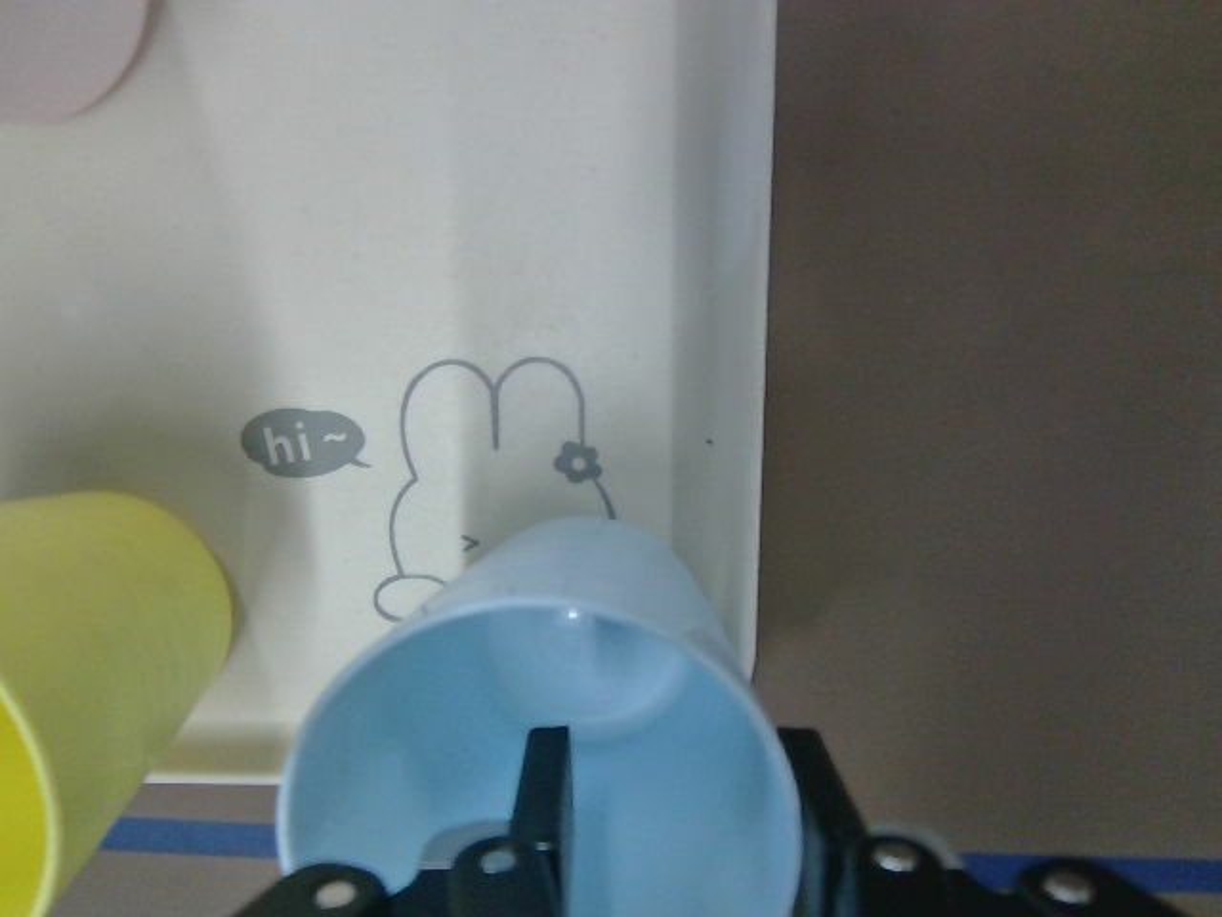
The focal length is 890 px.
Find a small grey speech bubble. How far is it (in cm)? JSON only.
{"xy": [291, 440], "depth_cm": 20.2}
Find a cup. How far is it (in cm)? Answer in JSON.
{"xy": [579, 629], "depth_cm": 20.3}
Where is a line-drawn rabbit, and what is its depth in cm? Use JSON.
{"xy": [499, 453], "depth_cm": 20.2}
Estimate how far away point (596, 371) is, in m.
0.198
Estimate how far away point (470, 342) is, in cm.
19.7
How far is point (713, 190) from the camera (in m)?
0.188
